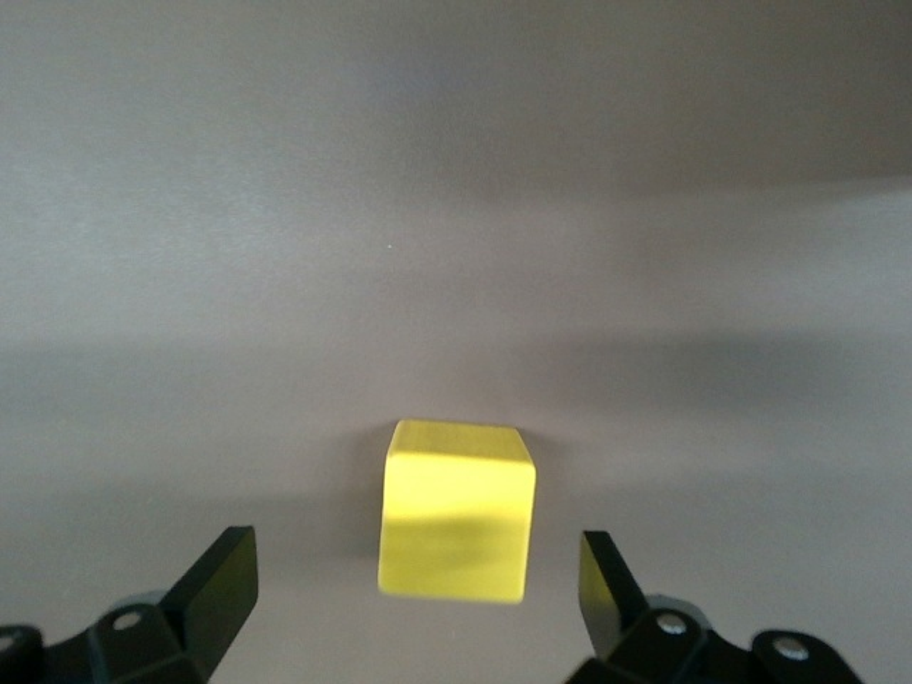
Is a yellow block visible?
yes
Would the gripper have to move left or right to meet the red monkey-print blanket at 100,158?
not in this picture
